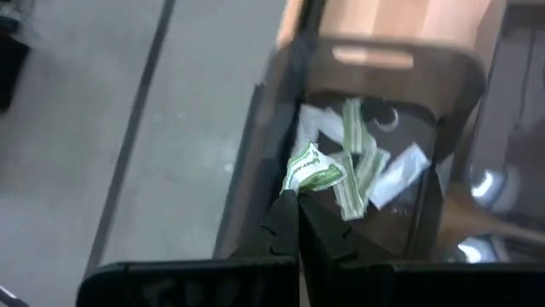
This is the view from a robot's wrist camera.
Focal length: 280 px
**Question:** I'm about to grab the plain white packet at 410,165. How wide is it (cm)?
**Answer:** 2.3

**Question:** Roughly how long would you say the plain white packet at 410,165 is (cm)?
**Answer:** 5.9

